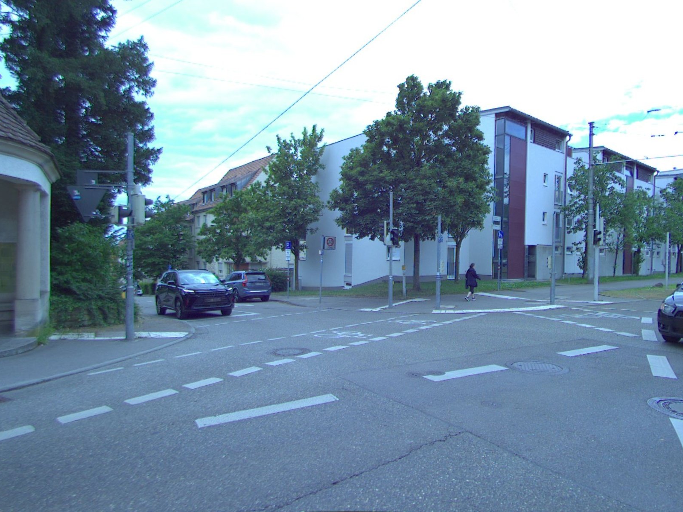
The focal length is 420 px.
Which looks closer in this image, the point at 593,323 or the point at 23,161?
the point at 23,161

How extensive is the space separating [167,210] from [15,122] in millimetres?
50622

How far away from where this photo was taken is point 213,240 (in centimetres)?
3786

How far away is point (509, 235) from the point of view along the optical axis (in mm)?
28083

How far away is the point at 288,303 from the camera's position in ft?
60.7

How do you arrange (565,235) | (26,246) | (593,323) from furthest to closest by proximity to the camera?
(565,235) → (593,323) → (26,246)

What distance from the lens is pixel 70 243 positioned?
10.4 metres

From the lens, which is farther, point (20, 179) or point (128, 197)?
point (128, 197)

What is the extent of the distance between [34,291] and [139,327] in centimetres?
241

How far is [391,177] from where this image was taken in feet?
61.4

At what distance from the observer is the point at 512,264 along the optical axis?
93.1ft

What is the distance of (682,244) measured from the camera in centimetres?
4533

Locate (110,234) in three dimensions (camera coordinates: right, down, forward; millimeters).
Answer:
(-5949, -539, 11035)

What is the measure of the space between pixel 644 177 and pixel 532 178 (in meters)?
24.6

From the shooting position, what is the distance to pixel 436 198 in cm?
1729

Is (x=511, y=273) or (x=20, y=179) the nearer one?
(x=20, y=179)

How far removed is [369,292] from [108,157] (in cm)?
1260

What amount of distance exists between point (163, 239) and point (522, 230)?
1560 inches

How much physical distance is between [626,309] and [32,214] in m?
15.4

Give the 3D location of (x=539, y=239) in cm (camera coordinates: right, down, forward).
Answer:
(1461, -116, 3049)

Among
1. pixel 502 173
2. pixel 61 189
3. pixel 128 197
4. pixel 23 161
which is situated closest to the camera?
pixel 23 161

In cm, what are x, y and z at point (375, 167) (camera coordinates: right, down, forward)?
(152, -379, 1881)

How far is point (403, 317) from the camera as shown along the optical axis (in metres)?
12.2
